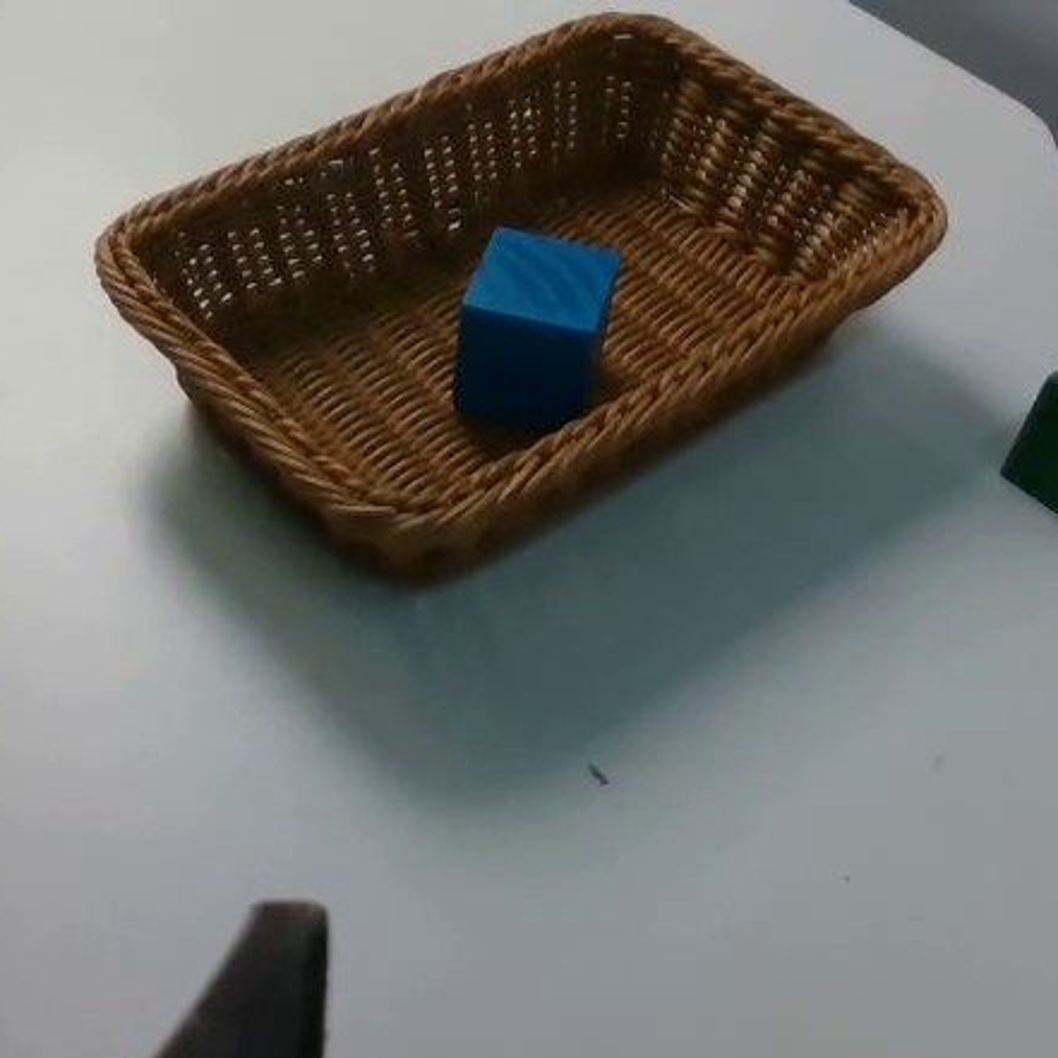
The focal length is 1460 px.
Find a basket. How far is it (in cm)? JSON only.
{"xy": [320, 469], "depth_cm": 47.0}
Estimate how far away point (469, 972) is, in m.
0.430
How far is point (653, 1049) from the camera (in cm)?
41.8
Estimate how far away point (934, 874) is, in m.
0.461
